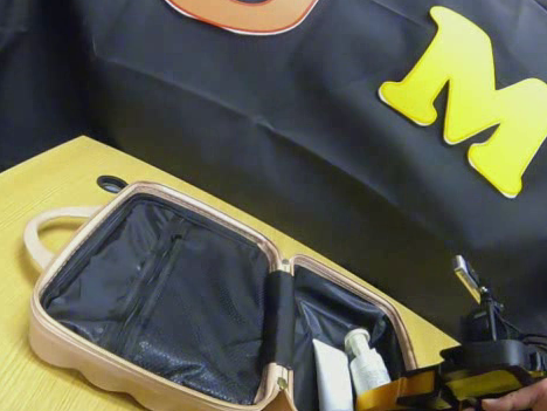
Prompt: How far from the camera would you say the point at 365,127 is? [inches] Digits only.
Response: 24.0

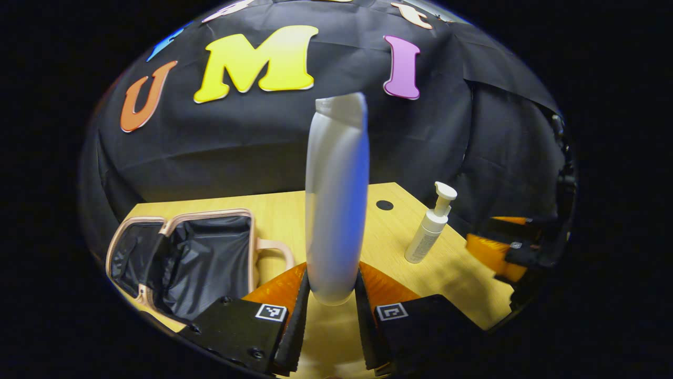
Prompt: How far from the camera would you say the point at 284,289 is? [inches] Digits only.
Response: 3.5

